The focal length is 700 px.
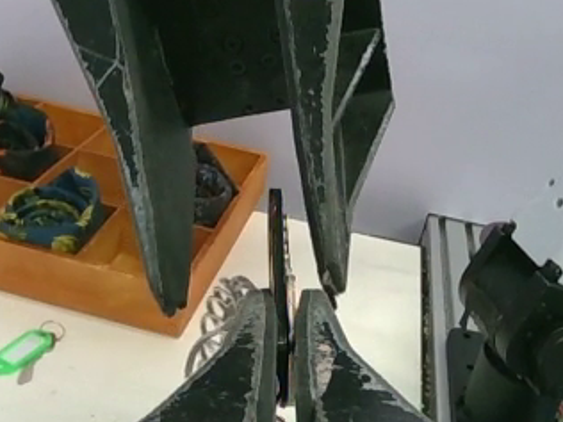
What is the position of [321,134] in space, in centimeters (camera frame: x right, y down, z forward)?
(0.9, -1.7, 15.8)

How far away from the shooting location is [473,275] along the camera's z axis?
0.46 m

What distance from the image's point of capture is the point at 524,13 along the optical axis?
0.66 metres

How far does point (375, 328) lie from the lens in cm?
59.0

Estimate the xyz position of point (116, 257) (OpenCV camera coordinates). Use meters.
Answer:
(-0.142, 0.040, 0.605)

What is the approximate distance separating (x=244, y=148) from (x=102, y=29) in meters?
0.58

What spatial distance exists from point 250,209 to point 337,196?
0.54m

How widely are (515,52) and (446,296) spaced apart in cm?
25.0

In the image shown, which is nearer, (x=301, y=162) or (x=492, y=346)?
(x=301, y=162)

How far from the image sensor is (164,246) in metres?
0.17

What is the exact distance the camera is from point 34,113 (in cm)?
67.1

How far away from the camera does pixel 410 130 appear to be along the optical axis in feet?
2.40

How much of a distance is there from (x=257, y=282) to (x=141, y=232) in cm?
46.3

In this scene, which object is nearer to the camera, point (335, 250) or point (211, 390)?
point (211, 390)

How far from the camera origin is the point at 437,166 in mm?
747

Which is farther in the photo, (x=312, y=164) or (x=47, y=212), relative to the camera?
(x=47, y=212)

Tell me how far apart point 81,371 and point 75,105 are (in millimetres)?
378

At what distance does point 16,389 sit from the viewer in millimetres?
473

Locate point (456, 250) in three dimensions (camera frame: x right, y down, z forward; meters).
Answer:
(0.182, 0.041, 0.717)

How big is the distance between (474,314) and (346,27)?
30.5cm

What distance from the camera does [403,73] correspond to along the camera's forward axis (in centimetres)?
70.6

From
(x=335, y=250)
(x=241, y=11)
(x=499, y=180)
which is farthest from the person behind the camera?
(x=499, y=180)

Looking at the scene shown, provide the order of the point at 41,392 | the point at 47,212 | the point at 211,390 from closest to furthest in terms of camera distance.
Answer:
the point at 211,390 < the point at 41,392 < the point at 47,212
